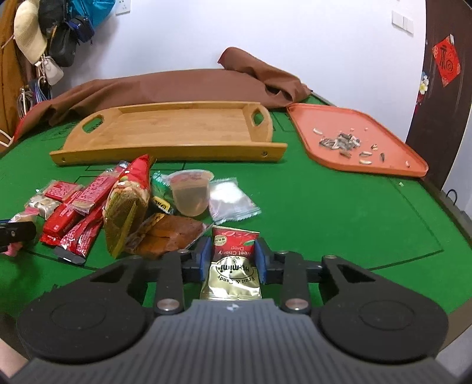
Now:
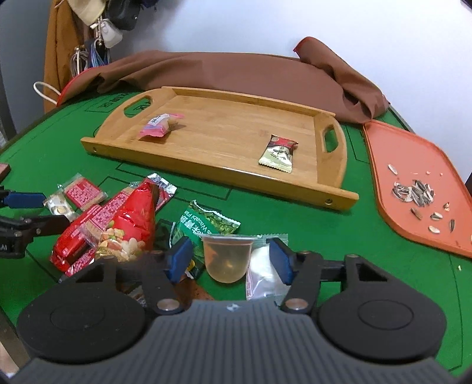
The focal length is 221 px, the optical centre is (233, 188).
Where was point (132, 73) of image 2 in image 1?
[80, 102]
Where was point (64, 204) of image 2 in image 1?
[46, 198]
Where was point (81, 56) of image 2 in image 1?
[26, 96]
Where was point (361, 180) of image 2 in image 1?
[290, 141]
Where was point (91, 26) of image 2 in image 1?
[36, 64]
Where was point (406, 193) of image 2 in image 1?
[333, 143]
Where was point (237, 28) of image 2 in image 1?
[165, 51]
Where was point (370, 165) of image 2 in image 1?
[296, 131]
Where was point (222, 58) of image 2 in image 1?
[157, 76]
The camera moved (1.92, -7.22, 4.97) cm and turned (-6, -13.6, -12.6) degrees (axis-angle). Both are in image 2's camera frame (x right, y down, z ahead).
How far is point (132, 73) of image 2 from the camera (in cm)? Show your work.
In image 1: (80, 102)
Lens distortion: too large to triangulate
Depth: about 46.9 cm
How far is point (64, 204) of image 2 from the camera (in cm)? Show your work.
In image 1: (46, 198)
Lens distortion: too large to triangulate
Depth: about 19.5 cm
